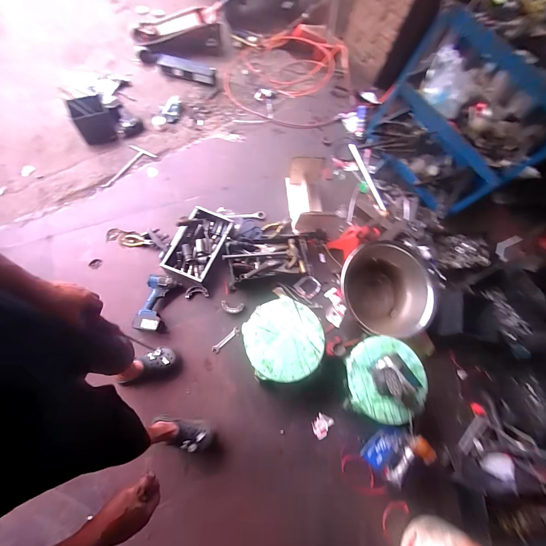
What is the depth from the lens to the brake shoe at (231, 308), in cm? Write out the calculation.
Edge pixels: (220, 304), (244, 308)
Physical span parallel to the image plane ≈ 11.0 cm
Apparent span = sqrt((244 - 220)^2 + (308 - 304)^2) = 24 px
Focal length ≈ 270 px
Distance = focal length * physical span / apparent span = 270 * 11.0 / 24 = 123.8 cm
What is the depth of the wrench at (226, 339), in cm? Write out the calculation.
Edge pixels: (212, 352), (238, 327)
Physical span parallel to the image plane ≈ 16.0 cm
Apparent span = sqrt((238 - 212)^2 + (352 - 327)^2) = 36 px
Distance = focal length * physical span / apparent span = 270 * 16.0 / 36 = 120.0 cm
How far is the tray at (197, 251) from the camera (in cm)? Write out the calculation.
Edge pixels: (212, 211), (177, 280)
Physical span parallel to the image plane ≈ 37.8 cm
Apparent span = sqrt((212 - 177)^2 + (280 - 211)^2) = 77 px
Distance = focal length * physical span / apparent span = 270 * 37.8 / 77 = 132.5 cm
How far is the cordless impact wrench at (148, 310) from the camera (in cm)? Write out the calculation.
Edge pixels: (165, 276), (145, 331)
Physical span parallel to the image plane ≈ 25.5 cm
Apparent span = sqrt((165 - 145)^2 + (331 - 276)^2) = 59 px
Distance = focal length * physical span / apparent span = 270 * 25.5 / 59 = 116.7 cm
